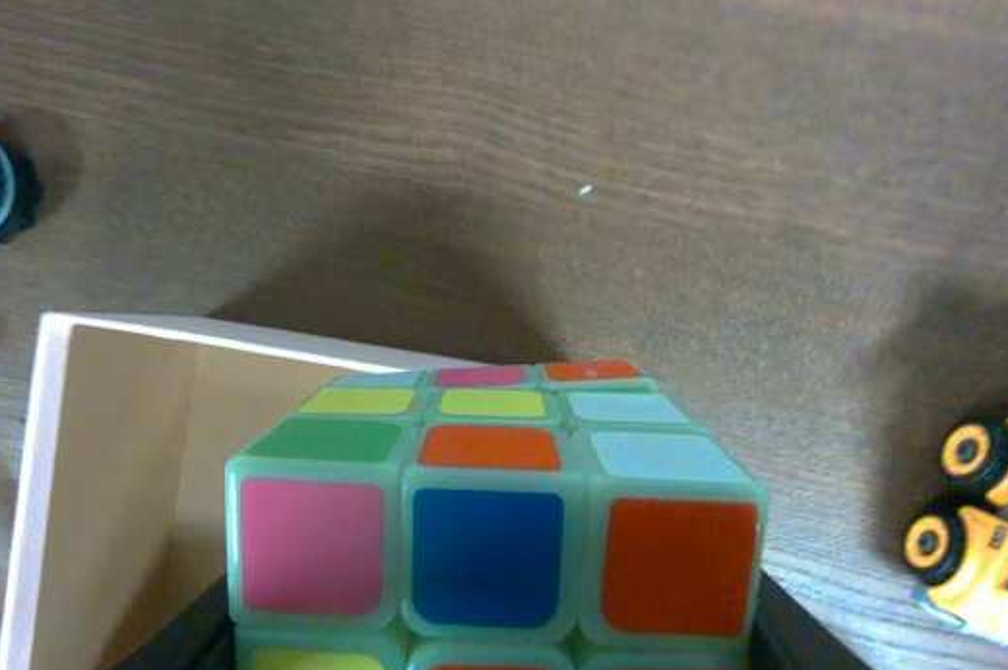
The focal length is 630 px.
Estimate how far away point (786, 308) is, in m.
0.29
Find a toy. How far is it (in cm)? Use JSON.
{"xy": [1001, 564], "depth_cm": 23.9}
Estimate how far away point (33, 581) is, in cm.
21.7
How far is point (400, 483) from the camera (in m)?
0.07
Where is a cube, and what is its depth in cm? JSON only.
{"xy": [493, 475], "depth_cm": 6.6}
